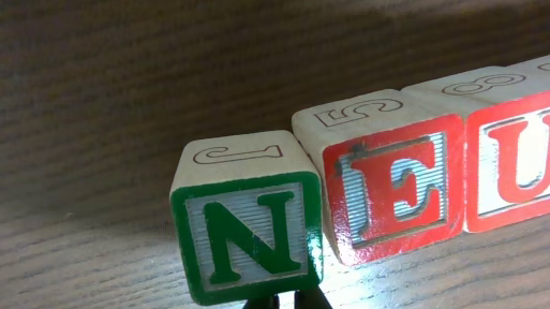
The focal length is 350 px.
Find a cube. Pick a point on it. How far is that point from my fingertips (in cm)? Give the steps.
Where the fingertips would meet: at (281, 297), depth ≈ 9.5 cm
Cube: at (244, 191), depth ≈ 6.3 cm
Ahead = object depth − fingertip depth = 6.3 − 9.5 = -3.2 cm
Right of the fingertips ≈ -0.6 cm
Down from the fingertips ≈ -3.1 cm
Distance = √(ahead² + right² + down²) = √((-3.2)² + (-0.6)² + (-3.1)²) = 4.5 cm
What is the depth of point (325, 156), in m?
0.066
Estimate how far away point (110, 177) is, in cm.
9.2
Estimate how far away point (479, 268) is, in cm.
12.7
